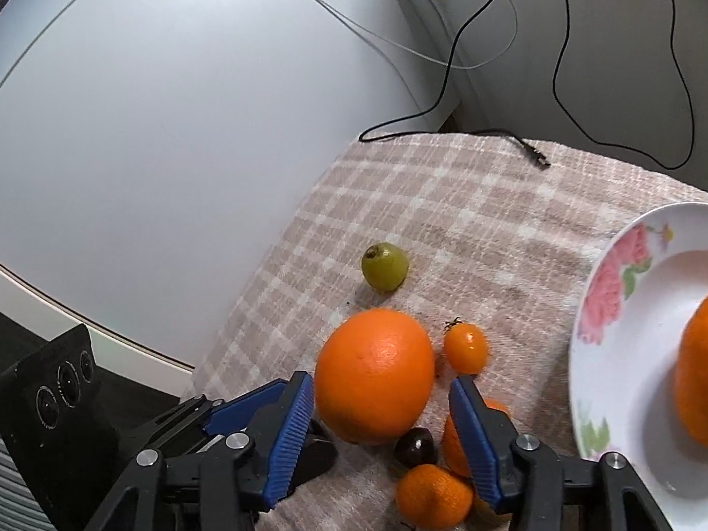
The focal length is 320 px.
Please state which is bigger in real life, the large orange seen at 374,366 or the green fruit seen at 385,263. The large orange.
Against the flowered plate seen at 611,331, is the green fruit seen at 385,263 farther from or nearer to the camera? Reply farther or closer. Farther.
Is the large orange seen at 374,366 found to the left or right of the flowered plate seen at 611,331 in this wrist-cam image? Left.
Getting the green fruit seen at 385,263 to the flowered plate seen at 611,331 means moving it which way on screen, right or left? Right.
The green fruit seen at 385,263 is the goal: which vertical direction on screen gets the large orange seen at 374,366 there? Up.
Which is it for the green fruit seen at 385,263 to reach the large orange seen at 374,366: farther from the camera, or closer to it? Closer.
